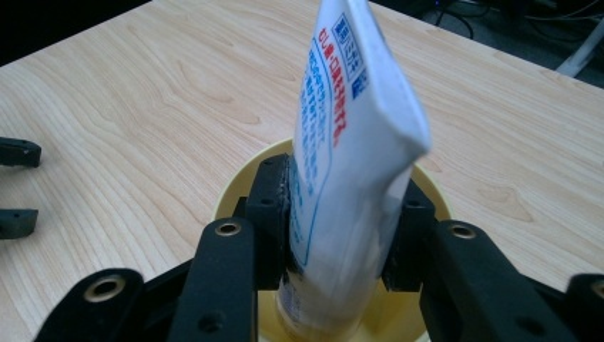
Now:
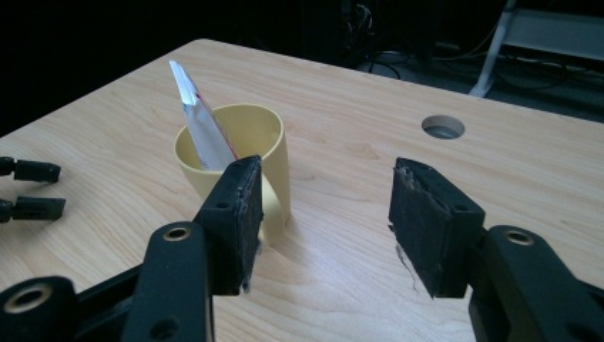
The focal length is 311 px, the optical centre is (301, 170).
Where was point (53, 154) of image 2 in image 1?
[40, 116]
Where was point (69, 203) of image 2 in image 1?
[46, 208]
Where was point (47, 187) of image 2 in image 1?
[23, 173]
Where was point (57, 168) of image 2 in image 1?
[36, 149]
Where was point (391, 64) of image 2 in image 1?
[464, 17]
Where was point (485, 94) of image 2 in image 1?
[577, 72]
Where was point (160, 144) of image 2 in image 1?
[185, 126]
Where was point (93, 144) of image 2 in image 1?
[94, 109]
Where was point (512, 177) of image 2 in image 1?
out of view
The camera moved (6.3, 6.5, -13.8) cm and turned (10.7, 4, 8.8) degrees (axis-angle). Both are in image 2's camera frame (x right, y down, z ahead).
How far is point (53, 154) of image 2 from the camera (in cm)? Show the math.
Match in image 1: (40, 116)
Lens distortion: small
With the camera's turn undone = (40, 116) rotated by (-10.7, -4, -8.8) degrees = (0, 217)
Parallax in y = 217 - 154 = 63 px
Pixels from centre = 217 - 170 = 47 px
Depth = (focal length · move down - pixels from centre · move ahead) / parallax = (311 · 6.5 - 47 · (-13.8)) / 63 = (2021.5 - (-648.6)) / 63 = 2670.1 / 63 = 42.4 cm
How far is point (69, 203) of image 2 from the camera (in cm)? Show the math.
Match in image 1: (46, 208)
Lens distortion: small
With the camera's turn undone = (46, 208) rotated by (-10.7, -4, -8.8) degrees = (6, 320)
Parallax in y = 320 - 203 = 117 px
Pixels from centre = 320 - 170 = 150 px
Depth = (focal length · move down - pixels from centre · move ahead) / parallax = (311 · 6.5 - 150 · (-13.8)) / 117 = (2021.5 - (-2070)) / 117 = 4091.5 / 117 = 35.0 cm
